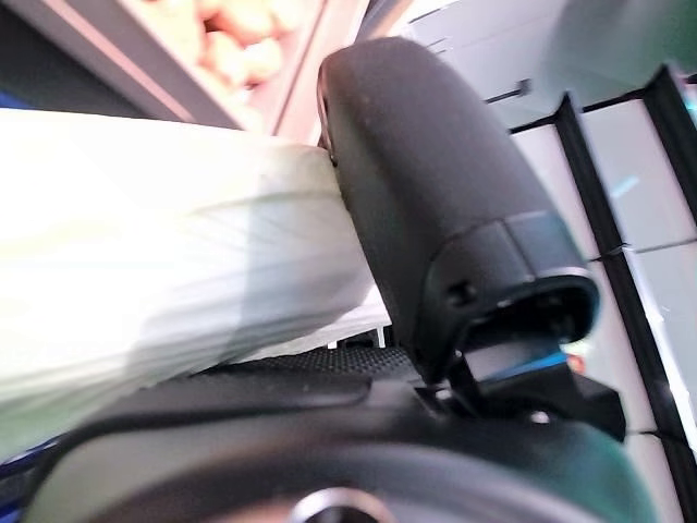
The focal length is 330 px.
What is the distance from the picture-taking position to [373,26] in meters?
0.477

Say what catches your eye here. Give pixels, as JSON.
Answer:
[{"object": "cabbage", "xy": [164, 283]}]

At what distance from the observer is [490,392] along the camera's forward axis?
0.052m
